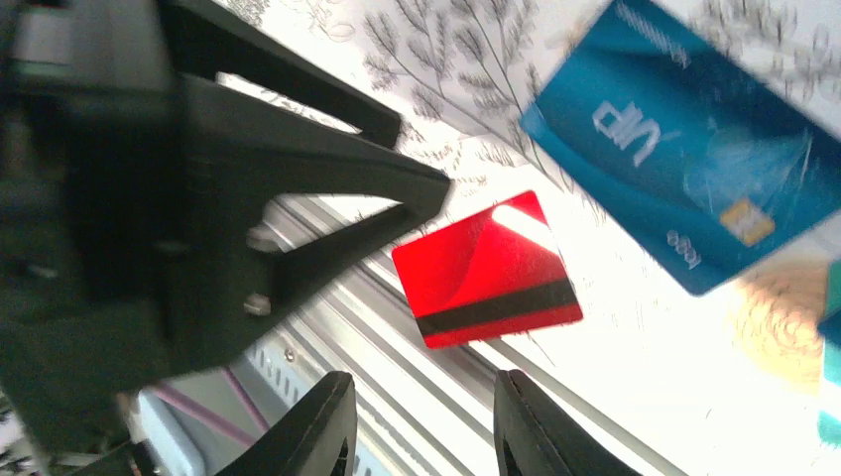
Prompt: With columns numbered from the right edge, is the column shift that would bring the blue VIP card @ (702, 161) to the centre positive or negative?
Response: Positive.

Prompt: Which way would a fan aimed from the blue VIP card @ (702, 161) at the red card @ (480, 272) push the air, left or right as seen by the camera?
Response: Left.

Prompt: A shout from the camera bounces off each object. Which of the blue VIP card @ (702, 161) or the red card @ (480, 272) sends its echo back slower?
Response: The red card.

